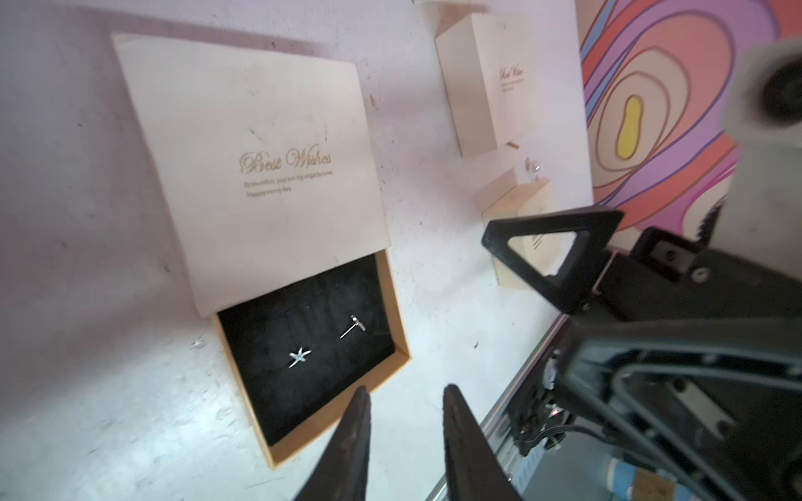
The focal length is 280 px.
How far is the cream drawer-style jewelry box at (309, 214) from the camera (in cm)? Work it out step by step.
True span: about 9.0 cm
Endpoints: (182, 254), (379, 193)
Span in the image = sqrt((379 - 182)^2 + (254 - 193)^2) = 206 px
Distance = focal length * true span / span in the image = 280 * 9.0 / 206 = 12.2 cm
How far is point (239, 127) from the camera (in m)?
0.11
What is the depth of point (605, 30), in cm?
44.3
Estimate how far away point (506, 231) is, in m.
0.17
